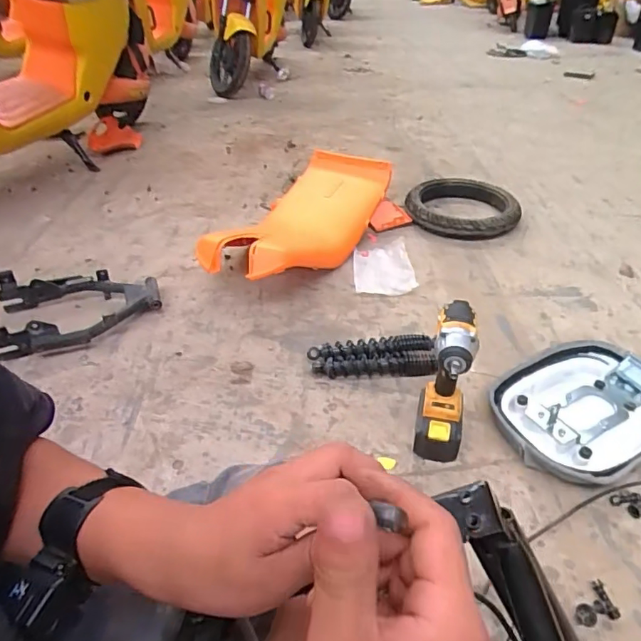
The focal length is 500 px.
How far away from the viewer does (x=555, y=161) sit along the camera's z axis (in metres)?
2.08

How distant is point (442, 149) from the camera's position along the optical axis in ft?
7.04

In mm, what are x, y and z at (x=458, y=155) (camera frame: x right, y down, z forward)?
(604, -721, 2143)

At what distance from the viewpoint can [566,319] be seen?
119.7 cm

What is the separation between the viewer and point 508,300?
124.9cm

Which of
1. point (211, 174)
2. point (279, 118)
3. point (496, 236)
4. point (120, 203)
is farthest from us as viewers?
point (279, 118)

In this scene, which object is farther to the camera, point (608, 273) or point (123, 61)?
point (123, 61)

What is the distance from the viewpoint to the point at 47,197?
67.65 inches

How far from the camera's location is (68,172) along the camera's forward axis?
74.27 inches

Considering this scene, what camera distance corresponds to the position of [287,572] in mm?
275

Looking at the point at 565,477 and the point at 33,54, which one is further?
the point at 33,54

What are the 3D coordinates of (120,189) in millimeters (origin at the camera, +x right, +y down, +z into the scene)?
(-693, -457, 1782)

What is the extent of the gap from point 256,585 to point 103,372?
86.7 cm

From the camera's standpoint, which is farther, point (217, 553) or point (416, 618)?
point (217, 553)

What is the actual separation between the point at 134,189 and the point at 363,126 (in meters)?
1.11

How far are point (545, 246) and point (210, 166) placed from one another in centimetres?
123.9

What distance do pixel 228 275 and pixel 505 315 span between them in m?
0.71

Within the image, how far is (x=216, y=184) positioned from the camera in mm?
1811

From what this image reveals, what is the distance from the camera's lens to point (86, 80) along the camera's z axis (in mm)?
1888

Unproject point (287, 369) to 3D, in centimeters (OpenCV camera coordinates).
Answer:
(-6.8, 10.2, 105.0)

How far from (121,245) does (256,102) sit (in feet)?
5.03

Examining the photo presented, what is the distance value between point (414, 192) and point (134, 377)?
1043 millimetres

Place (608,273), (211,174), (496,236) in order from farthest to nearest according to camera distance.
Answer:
(211,174), (496,236), (608,273)
